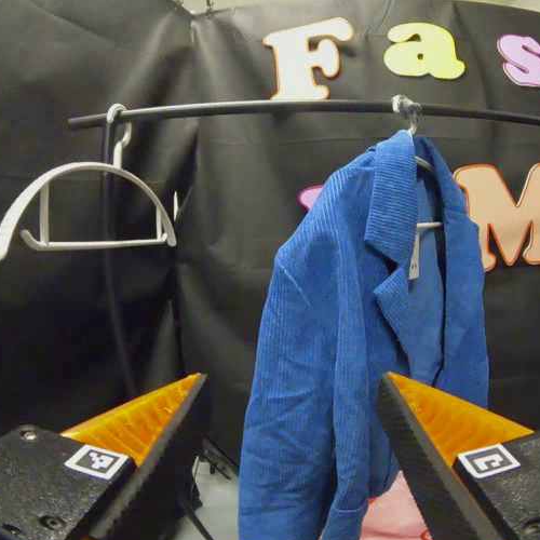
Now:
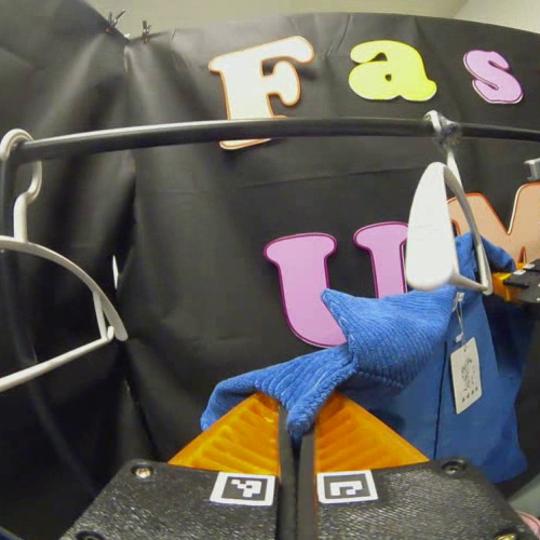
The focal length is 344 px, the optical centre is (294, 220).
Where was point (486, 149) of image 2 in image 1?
[504, 127]
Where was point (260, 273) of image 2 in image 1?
[293, 215]
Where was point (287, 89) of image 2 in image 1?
[328, 63]
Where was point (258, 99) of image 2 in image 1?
[303, 71]
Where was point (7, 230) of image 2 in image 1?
[109, 161]
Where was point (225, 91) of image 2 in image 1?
[276, 62]
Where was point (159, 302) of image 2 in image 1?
[207, 233]
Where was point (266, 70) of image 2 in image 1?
[311, 46]
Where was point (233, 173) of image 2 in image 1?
[278, 130]
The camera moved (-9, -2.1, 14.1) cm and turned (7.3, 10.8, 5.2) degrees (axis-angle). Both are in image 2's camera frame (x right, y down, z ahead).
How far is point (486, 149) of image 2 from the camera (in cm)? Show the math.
Same point in image 1: (504, 127)
Lens distortion: too large to triangulate
Depth ~ 72.9 cm
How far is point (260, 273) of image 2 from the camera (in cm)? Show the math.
Same point in image 1: (293, 215)
Lens distortion: too large to triangulate
Depth ~ 67.1 cm
